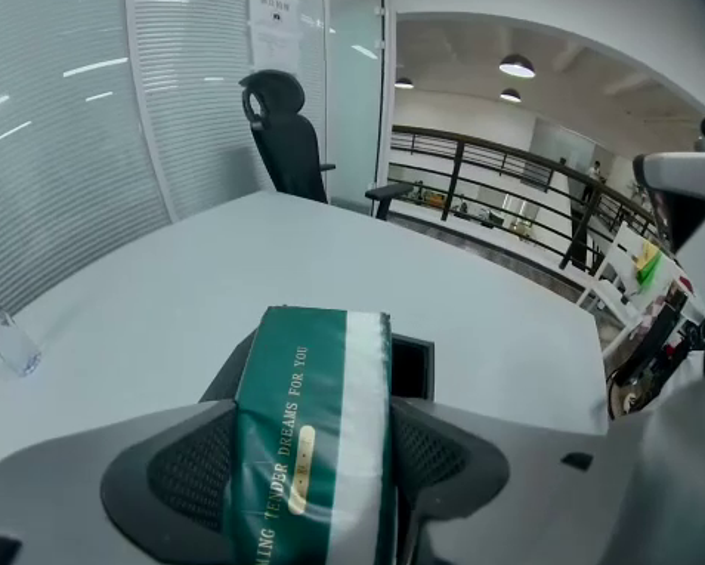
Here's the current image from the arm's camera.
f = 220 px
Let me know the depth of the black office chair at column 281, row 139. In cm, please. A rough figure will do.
~68 cm
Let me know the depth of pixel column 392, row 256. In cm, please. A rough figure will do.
~43 cm
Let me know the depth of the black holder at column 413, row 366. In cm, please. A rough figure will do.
~16 cm
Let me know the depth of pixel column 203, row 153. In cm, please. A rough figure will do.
~72 cm
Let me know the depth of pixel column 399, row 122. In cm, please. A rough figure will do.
~337 cm
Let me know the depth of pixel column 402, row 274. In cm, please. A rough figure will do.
~39 cm
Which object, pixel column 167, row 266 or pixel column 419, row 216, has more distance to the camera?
Pixel column 419, row 216
